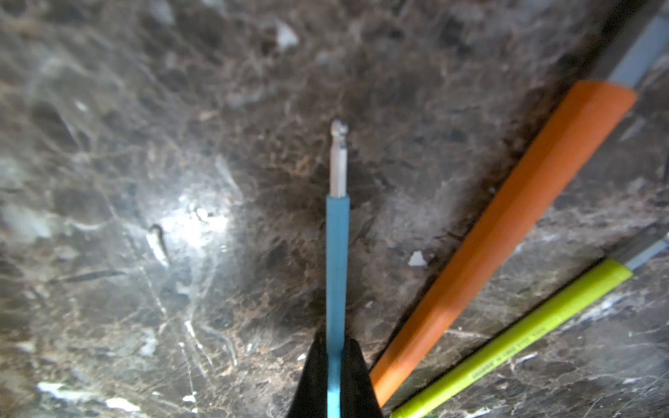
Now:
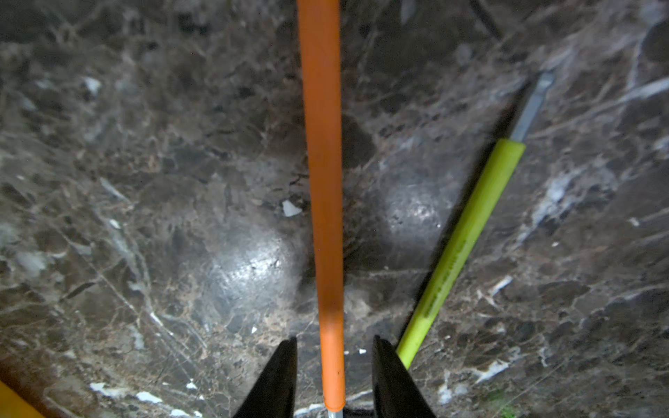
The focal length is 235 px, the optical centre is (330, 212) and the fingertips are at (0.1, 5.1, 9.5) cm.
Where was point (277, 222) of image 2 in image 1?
[396, 267]
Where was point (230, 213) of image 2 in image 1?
[356, 246]
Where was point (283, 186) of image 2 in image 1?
[426, 237]
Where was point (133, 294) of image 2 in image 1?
[175, 298]
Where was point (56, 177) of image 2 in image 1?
[147, 129]
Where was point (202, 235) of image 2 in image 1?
[309, 258]
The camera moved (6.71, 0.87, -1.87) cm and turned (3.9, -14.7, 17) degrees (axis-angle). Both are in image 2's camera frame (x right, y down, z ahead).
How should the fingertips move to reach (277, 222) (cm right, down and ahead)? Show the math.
In image 1: (396, 267)
Lens distortion: small
Without the rotation = (396, 267) rotated by (-3.9, 14.7, -17) degrees = (487, 257)
Shift in x = 487 - 277 = 210 px
Pixels from centre = 487 - 330 = 157 px
Depth = (focal length · move right - pixels from centre · move ahead) / shift = (235 · 6.71 - 157 · (-1.87)) / 210 = (1576.85 - (-293.59)) / 210 = 1870.44 / 210 = 8.9 cm
Right of the camera = (x - centre x) · depth / focal length = (277 - 330) · 8.9 / 235 = -2.0 cm
Down from the camera = (y - centre y) · depth / focal length = (222 - 212) · 8.9 / 235 = 0.4 cm
From the fingertips = (right, down, depth) - fingertips = (-2.0, 0.4, 8.9) - (0.1, 5.1, 9.5) = (-2.1, -4.7, -0.6) cm
Would closing now pinch that exact spot? no
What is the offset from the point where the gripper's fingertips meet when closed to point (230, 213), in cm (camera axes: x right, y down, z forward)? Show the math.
In image 1: (356, 246)
Lens distortion: small
Without the rotation = (356, 246) rotated by (-3.9, 14.7, -17) degrees = (432, 246)
Shift in x = 432 - 230 = 202 px
Pixels from centre = 432 - 330 = 102 px
Depth = (focal length · move right - pixels from centre · move ahead) / shift = (235 · 6.71 - 102 · (-1.87)) / 202 = (1576.85 - (-190.74)) / 202 = 1767.59 / 202 = 8.8 cm
Right of the camera = (x - centre x) · depth / focal length = (230 - 330) · 8.8 / 235 = -3.7 cm
Down from the camera = (y - centre y) · depth / focal length = (213 - 212) · 8.8 / 235 = 0.0 cm
From the fingertips = (right, down, depth) - fingertips = (-3.7, 0.0, 8.8) - (0.1, 5.1, 9.5) = (-3.8, -5.1, -0.7) cm
Would closing now pinch that exact spot? no
